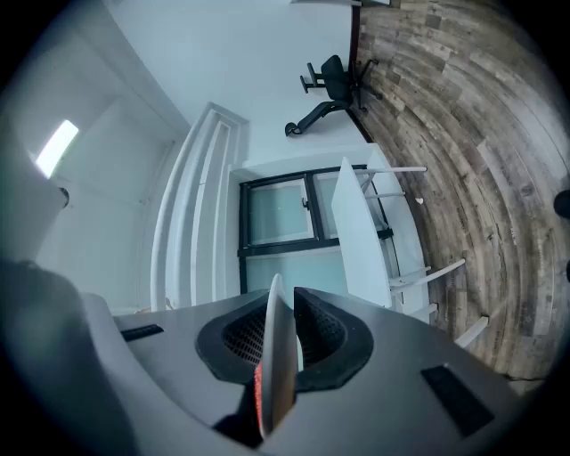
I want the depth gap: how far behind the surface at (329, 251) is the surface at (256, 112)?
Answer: About 22 cm.
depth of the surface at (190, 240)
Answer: About 100 cm.
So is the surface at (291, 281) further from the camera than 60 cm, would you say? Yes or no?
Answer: Yes.
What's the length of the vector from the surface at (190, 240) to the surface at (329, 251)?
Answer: About 133 cm.
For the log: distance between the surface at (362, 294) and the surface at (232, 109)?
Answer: About 251 cm.
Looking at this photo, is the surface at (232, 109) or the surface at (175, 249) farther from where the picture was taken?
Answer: The surface at (232, 109).
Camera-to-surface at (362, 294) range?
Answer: About 69 cm.
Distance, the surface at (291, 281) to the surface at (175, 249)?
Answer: About 110 cm.
